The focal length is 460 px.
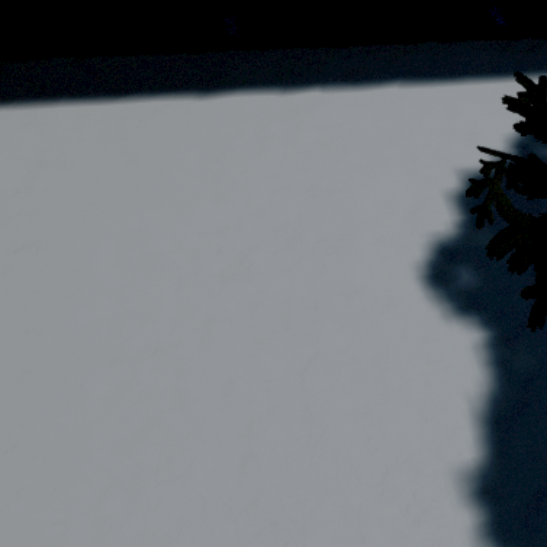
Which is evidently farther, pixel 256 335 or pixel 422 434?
pixel 256 335

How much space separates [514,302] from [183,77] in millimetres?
3039

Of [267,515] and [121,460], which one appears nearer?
[267,515]

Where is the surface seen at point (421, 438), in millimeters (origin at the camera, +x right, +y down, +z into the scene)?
(784, 872, 2360)

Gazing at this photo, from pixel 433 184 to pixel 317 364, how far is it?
1.62m

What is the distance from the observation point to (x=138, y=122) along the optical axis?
3.58m

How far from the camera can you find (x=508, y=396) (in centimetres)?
247

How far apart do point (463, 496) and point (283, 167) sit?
7.72 ft

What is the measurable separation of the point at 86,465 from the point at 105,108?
8.46ft

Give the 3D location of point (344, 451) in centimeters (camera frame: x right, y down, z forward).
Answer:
(37, 91, 233)

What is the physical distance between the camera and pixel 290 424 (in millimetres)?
2404

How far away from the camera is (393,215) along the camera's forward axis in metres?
3.13

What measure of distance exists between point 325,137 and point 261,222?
93 centimetres

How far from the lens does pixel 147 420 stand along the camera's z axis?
244cm

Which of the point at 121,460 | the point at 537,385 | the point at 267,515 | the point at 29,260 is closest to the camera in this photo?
the point at 267,515

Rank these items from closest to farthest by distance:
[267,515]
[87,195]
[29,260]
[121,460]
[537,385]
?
[267,515] → [121,460] → [537,385] → [29,260] → [87,195]

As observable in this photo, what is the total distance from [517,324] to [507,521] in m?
1.11

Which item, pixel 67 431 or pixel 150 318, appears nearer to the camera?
pixel 67 431

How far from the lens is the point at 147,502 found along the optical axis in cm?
223

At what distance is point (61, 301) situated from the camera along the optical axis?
2.81 meters

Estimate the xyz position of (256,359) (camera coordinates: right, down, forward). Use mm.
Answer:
(-87, 481, 2599)

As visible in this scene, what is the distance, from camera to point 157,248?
2997 millimetres

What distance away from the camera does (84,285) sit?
2.86 metres
